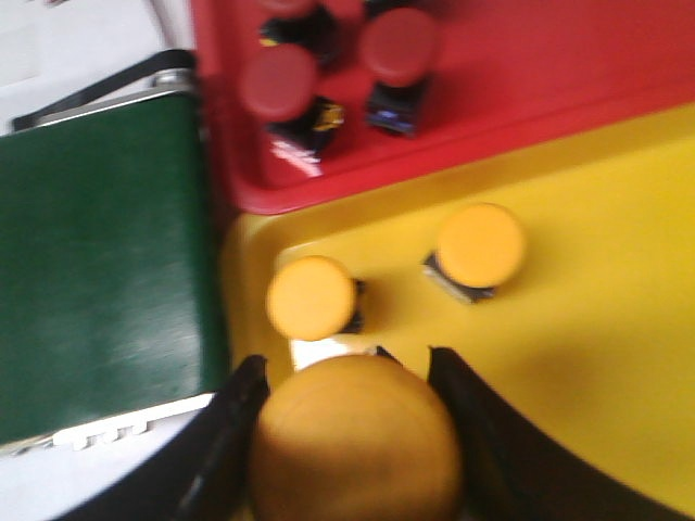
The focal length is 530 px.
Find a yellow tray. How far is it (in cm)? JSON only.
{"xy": [584, 341], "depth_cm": 29.2}
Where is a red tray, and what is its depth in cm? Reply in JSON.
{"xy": [529, 73], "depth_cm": 32.2}
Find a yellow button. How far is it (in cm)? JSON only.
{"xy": [312, 293], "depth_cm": 23.4}
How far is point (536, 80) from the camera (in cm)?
32.1
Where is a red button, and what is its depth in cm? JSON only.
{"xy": [399, 42], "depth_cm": 25.2}
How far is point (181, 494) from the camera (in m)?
0.067
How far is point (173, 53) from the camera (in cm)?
27.6
